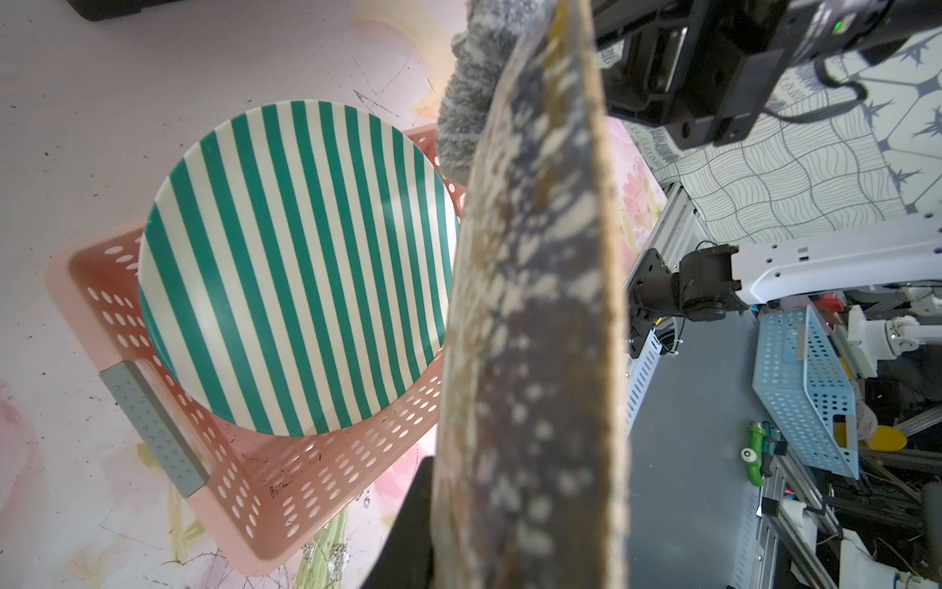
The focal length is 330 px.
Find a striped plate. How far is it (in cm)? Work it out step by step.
Location: (302, 229)
Endpoints: (275, 433), (315, 101)
Apparent size = √((315 - 275)² + (433 - 101)²) = 334 px
True size ≈ 23.2 cm
Depth = focal length · true size / apparent size = 330 · 23.2 / 334 = 22.9 cm
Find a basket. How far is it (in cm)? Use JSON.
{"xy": [802, 387], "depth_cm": 59.6}
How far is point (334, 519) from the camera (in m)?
0.285
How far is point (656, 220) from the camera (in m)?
0.627
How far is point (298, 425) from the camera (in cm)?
26.4
